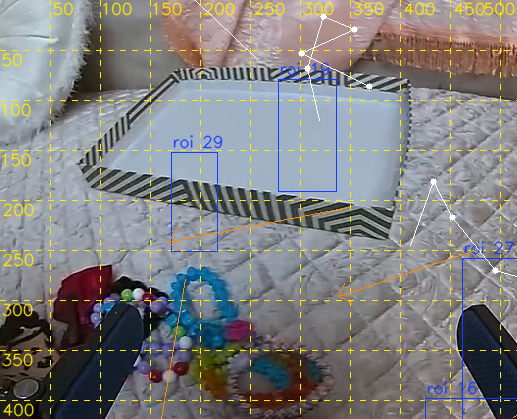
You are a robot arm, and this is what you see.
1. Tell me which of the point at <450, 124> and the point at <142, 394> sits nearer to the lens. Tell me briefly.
The point at <142, 394>.
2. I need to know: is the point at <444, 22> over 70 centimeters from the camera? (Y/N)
N
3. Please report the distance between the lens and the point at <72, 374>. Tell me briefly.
7.4 centimeters.
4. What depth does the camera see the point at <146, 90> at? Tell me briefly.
Estimated at 61.8 centimeters.
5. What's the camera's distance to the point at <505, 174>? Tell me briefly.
Somewhere near 31.9 centimeters.
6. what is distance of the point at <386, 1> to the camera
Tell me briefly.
It's about 38.0 centimeters away.
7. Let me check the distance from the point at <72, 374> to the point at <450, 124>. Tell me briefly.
About 43.6 centimeters, straight-line.
